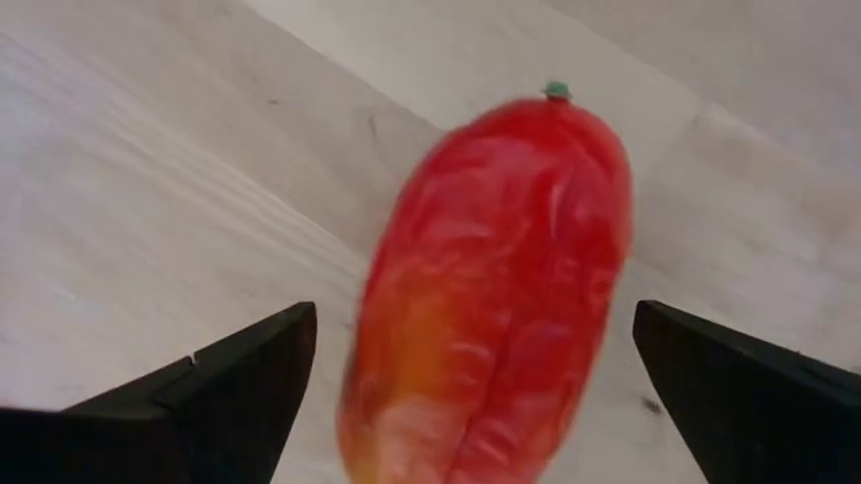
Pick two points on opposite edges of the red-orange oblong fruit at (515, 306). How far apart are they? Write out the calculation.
Actual size ≈ 5.0 cm
Opposite edges: (372, 264), (603, 332)
Apparent size = √((603 − 372)² + (332 − 264)²) = 241 px
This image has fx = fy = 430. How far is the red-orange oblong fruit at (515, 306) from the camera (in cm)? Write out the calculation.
Distance from the camera = focal length × actual size ÷ apparent size = 430 × 5.0 ÷ 241 = 8.9 cm
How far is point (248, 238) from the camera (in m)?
0.159
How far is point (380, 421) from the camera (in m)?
0.093
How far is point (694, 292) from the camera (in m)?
0.127
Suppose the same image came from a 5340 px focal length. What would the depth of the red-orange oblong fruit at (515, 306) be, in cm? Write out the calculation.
Distance from the camera = focal length × actual size ÷ apparent size = 5340 × 5.0 ÷ 241 = 110.8 cm
